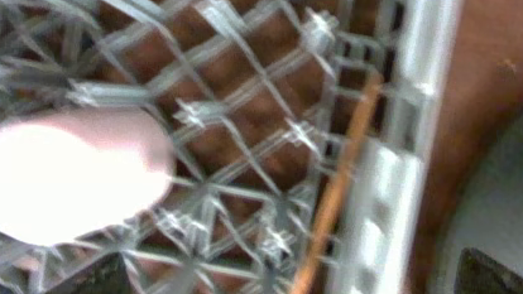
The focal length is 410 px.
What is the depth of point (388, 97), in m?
0.275
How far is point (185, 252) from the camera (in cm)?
28.4
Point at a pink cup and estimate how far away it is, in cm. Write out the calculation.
Pixel: (68, 170)
Edge pixels: (56, 112), (84, 235)
Apparent size = √((84 − 56)² + (235 − 112)²) = 126 px
Physical size ≈ 6.0 cm
Depth = focal length × physical size ÷ apparent size = 410 × 6.0 ÷ 126 = 19.5 cm
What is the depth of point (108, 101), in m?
0.235
